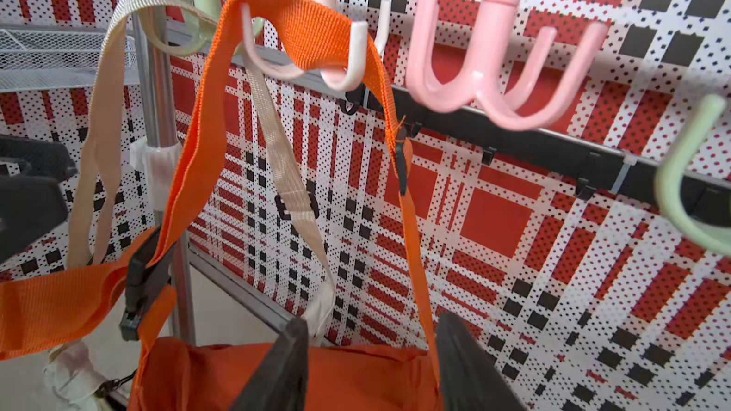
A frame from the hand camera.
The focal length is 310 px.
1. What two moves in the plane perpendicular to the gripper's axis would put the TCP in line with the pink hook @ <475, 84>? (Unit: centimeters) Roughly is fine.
Right 4cm, up 6cm
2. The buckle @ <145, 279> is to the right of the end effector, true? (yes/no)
No
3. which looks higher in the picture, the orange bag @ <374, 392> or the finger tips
The finger tips
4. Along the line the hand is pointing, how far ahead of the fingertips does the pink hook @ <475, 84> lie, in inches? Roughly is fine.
About 2in
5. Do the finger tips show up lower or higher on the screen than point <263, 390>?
Higher
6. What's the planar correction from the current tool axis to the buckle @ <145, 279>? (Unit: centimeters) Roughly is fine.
Left 13cm, down 5cm
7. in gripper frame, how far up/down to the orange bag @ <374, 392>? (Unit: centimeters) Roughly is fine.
Down 21cm
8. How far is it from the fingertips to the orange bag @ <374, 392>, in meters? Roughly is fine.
About 0.23m
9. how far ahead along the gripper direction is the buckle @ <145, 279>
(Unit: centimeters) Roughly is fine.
About 7cm
